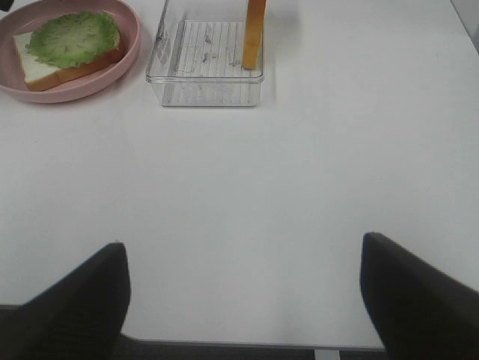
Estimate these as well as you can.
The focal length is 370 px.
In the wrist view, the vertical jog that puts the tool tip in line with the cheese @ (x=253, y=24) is 0.07 m up.
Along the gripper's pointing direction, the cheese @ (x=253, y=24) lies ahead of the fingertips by 0.36 m.
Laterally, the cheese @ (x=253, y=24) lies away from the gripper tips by 0.02 m to the right.
